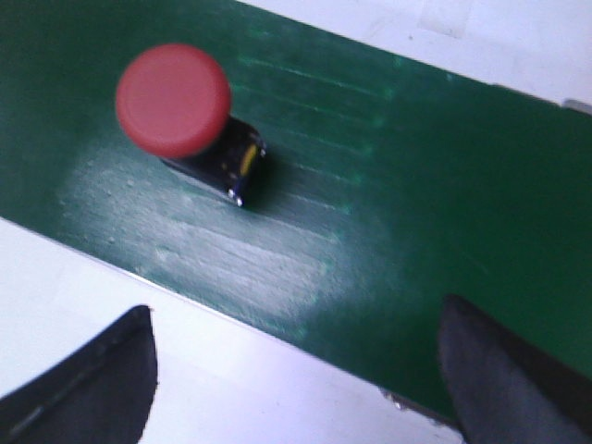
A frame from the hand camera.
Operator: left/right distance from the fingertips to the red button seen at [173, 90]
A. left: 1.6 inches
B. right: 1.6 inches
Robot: A. left: 1.6 inches
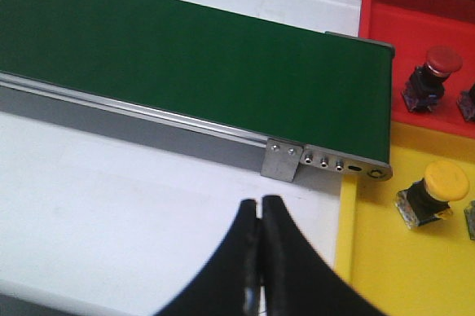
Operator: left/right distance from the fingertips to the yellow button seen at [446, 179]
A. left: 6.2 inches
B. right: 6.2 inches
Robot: B. right: 6.2 inches
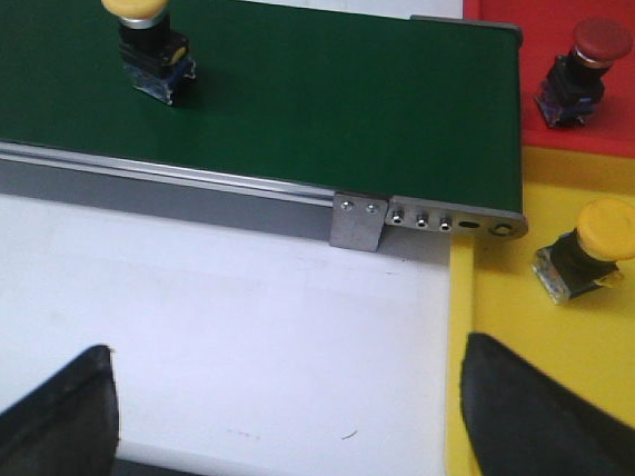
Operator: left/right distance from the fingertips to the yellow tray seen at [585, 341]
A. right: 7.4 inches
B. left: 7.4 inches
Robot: A. right: 7.4 inches
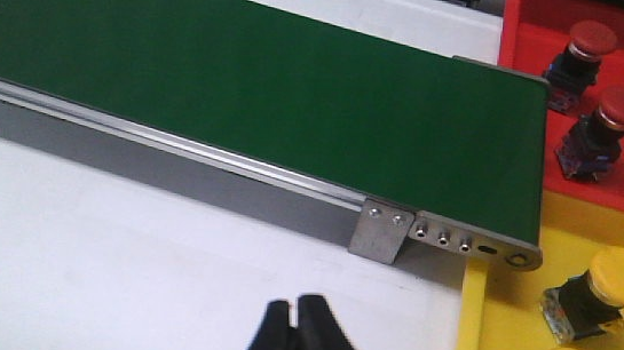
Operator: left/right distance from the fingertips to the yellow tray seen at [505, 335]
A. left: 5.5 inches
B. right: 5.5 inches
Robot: B. right: 5.5 inches
